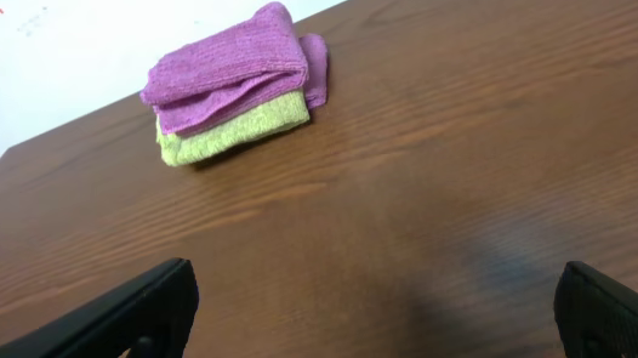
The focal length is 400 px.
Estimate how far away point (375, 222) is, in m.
0.284
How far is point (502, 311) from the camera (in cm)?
21.3
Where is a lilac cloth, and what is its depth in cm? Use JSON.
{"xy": [240, 67], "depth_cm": 35.8}
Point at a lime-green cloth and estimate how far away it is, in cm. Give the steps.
Pixel: (278, 114)
Opposite edges: (160, 144), (307, 113)
Apparent size = √((307 - 160)² + (144 - 113)²) = 150 px
Physical size ≈ 14.3 cm
Distance = focal length × physical size / apparent size = 400 × 14.3 / 150 = 38.1 cm
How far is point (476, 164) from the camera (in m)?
0.291
